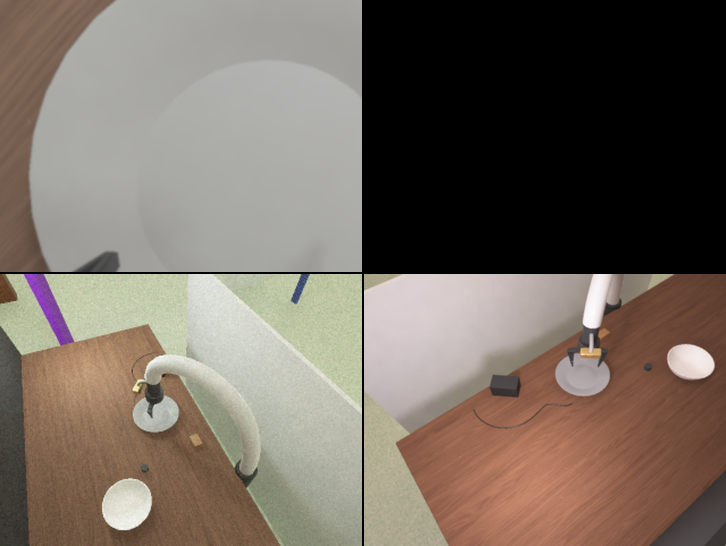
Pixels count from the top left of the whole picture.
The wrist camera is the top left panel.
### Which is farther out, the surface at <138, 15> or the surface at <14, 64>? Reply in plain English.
It's the surface at <14, 64>.

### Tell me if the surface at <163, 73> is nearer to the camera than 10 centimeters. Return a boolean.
False

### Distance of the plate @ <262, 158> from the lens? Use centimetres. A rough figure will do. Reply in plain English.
The depth is 19 centimeters.

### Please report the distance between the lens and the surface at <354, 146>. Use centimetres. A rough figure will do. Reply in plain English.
About 18 centimeters.

